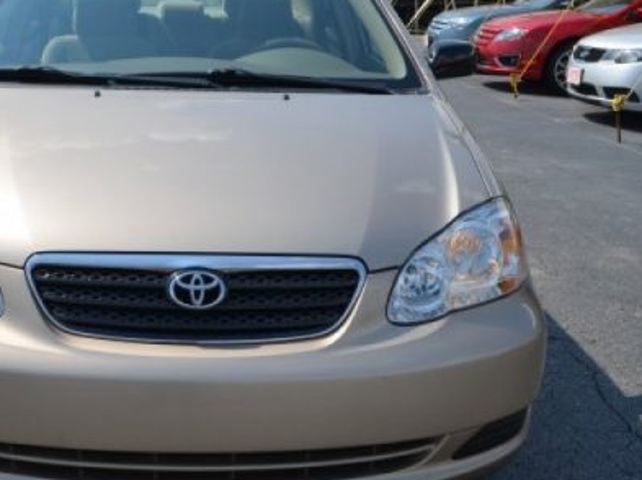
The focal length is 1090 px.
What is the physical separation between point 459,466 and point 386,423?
0.30m

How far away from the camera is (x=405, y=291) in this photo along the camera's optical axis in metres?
2.76

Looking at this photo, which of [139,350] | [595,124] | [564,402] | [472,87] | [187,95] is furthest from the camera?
[472,87]

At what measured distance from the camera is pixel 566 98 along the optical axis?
47.6 ft

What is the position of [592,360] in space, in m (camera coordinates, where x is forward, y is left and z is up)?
(4.64, -1.11, -0.49)

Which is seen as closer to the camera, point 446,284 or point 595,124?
point 446,284

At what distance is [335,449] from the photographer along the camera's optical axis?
2638mm

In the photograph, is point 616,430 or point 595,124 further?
point 595,124

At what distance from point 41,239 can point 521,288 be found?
1284 mm

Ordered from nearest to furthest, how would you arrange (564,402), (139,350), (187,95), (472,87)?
1. (139,350)
2. (187,95)
3. (564,402)
4. (472,87)

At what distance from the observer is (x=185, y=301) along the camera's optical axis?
8.52 ft

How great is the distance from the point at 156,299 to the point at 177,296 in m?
0.06

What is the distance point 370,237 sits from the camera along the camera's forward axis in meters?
2.79

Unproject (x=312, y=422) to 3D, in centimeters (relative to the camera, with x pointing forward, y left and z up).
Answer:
(257, 2, -43)

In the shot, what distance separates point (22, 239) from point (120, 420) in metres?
0.52

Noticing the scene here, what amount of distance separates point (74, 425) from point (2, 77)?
1.55 meters

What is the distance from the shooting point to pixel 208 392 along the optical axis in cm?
251

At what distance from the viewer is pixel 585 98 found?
12.0m

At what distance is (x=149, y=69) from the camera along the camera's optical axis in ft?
12.2

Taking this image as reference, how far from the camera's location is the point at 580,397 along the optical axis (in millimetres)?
4225

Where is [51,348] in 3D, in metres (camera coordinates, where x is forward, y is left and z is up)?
(2.53, 0.63, -0.26)

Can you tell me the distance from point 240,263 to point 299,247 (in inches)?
6.2

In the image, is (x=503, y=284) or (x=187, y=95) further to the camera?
(x=187, y=95)
